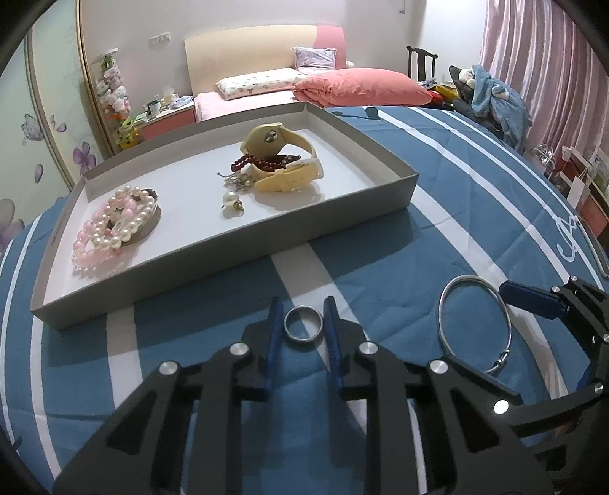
the spot at (256, 79) compared to the spot at (417, 286), nearer:
The spot at (417, 286).
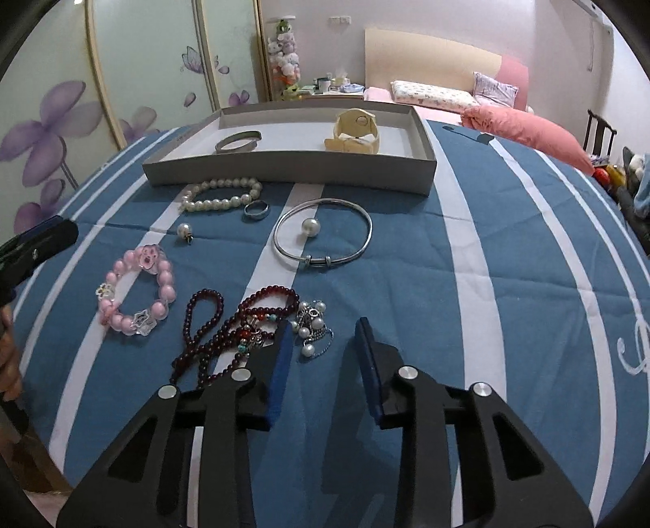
the spot at (125, 344) compared to the spot at (323, 204), nearer:
The spot at (125, 344).
